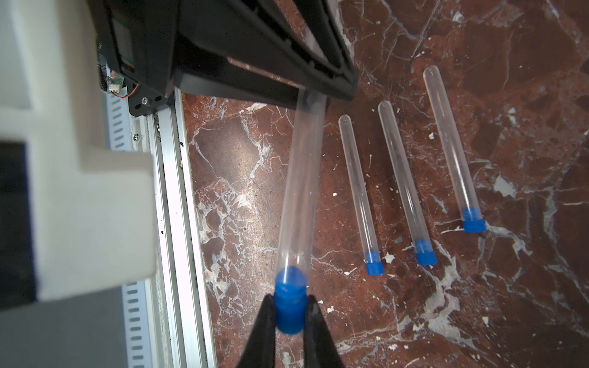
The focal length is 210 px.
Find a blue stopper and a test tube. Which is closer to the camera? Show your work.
Blue stopper: at (289, 286), depth ≈ 8.6 cm
Test tube: at (473, 221), depth ≈ 19.1 cm
Compare the depths: 8.6 < 19.1
Closer: blue stopper
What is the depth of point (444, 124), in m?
0.205
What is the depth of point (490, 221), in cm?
20.0
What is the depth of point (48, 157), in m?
0.041
